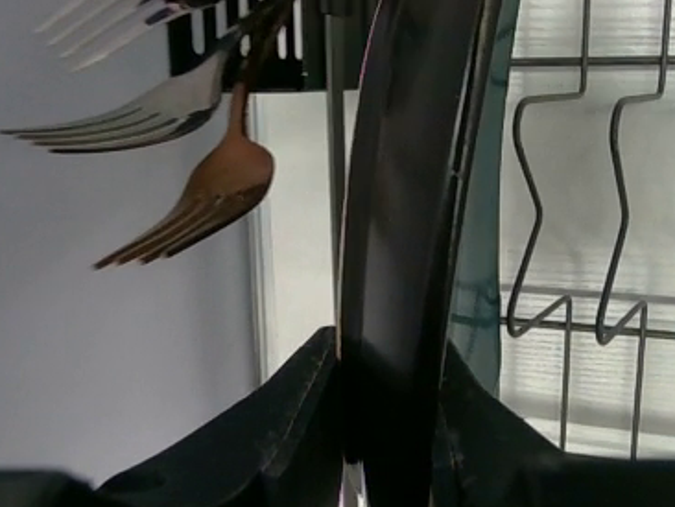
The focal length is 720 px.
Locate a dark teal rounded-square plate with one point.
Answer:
(419, 177)

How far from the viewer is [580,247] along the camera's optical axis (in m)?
0.308

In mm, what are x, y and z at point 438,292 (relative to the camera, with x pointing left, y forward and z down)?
(-15, 104, 6)

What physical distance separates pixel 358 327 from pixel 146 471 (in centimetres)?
4.5

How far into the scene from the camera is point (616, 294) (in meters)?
0.306

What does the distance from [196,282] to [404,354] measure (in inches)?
11.04

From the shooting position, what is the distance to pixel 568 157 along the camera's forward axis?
302mm

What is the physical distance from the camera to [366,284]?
11.2cm

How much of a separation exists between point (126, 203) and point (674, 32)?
0.240 m

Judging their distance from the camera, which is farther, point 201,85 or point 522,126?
point 522,126

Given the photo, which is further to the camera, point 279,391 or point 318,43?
point 318,43

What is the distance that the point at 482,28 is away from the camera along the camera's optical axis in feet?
0.317

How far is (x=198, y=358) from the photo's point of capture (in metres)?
0.384

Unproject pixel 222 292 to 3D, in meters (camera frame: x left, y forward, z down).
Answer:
(0.060, 0.386, 0.020)

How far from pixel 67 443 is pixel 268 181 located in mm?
169

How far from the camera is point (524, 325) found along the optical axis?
0.320m

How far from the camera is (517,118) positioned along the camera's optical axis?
0.306m

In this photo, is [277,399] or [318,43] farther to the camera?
[318,43]
